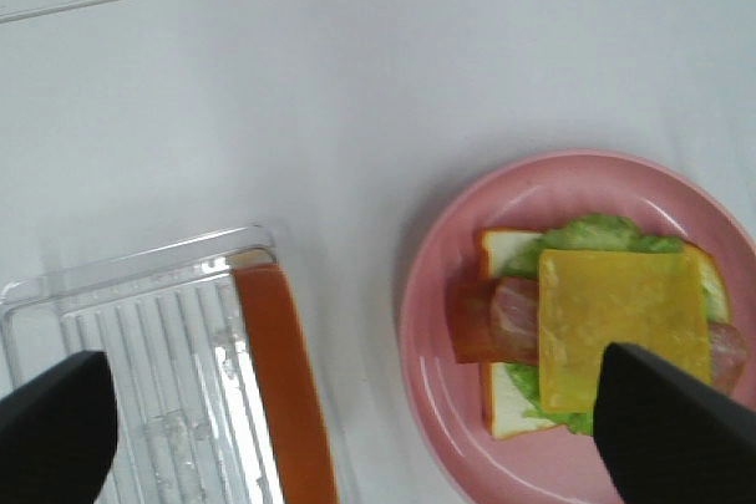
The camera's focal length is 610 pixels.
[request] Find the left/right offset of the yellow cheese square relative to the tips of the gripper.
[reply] 13.0cm to the right.
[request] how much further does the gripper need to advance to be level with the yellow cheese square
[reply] Around 18.1cm forward.
